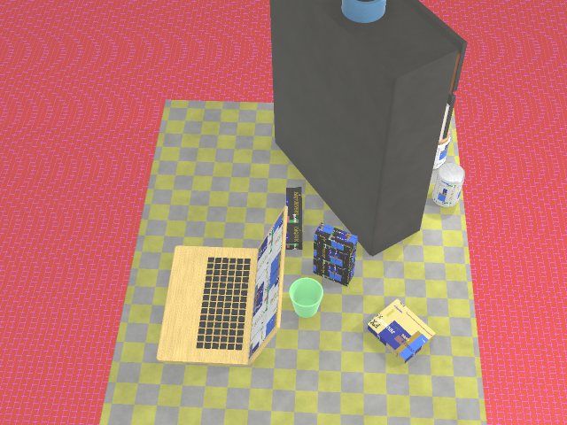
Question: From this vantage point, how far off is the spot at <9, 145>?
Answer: Around 11.5 feet

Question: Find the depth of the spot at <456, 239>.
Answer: Around 6.8 feet

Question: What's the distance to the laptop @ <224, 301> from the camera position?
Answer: Around 6.4 feet

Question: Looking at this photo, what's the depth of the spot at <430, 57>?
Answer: Around 5.1 feet

